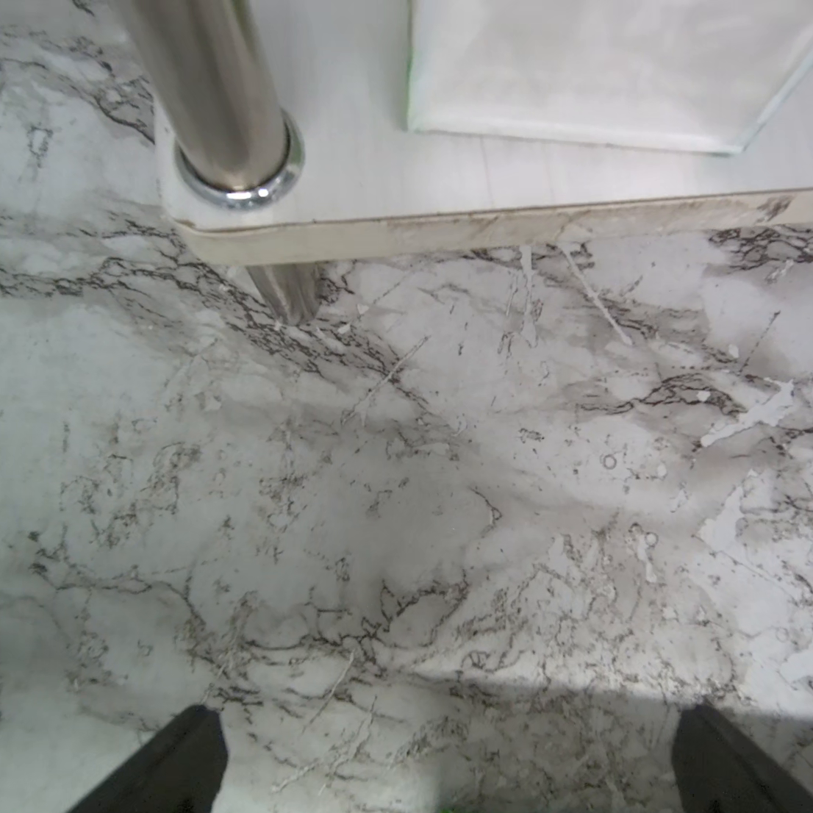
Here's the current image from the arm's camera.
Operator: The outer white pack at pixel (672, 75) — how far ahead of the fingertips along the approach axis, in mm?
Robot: Approx. 73 mm.
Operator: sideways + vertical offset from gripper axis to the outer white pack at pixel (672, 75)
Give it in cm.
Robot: It's 5.2 cm right and 10.8 cm up.
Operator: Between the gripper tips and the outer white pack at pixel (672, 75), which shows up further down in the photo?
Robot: In the photo, the gripper tips appear further down.
